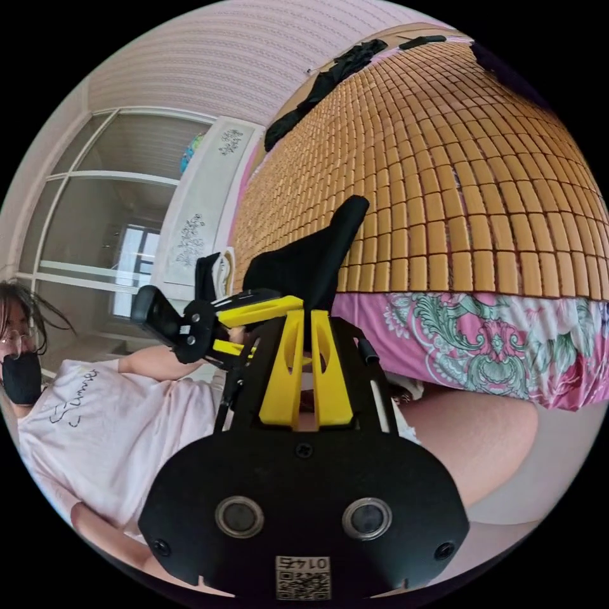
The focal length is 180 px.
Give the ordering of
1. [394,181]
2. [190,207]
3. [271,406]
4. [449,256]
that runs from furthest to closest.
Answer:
[190,207] → [394,181] → [449,256] → [271,406]

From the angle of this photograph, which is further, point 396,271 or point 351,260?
point 351,260

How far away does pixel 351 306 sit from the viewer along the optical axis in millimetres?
259

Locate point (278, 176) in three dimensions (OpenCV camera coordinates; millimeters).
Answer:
(-110, -545, 594)

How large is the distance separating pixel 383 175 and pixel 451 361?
280 millimetres

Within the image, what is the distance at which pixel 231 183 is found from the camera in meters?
1.214

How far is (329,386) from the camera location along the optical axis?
0.070 meters

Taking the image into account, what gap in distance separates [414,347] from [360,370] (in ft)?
0.493

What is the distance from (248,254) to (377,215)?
0.619 metres

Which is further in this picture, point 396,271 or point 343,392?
point 396,271

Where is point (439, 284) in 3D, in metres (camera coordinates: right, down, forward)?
(0.143, -0.029, 0.157)

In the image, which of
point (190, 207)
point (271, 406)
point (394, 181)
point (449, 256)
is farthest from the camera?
point (190, 207)

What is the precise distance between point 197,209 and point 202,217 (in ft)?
0.269

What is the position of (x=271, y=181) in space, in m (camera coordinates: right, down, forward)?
(-0.148, -0.573, 0.652)

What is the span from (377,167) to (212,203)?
1437 mm

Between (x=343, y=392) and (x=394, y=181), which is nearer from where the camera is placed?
(x=343, y=392)

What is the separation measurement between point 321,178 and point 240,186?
4.277 feet

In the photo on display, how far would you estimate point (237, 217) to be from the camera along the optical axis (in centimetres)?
113.1

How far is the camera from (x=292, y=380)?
0.072 m

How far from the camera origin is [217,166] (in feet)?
3.724

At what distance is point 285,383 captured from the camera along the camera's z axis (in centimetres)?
7.1

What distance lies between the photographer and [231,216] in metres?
1.251

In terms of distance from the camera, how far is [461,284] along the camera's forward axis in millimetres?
137
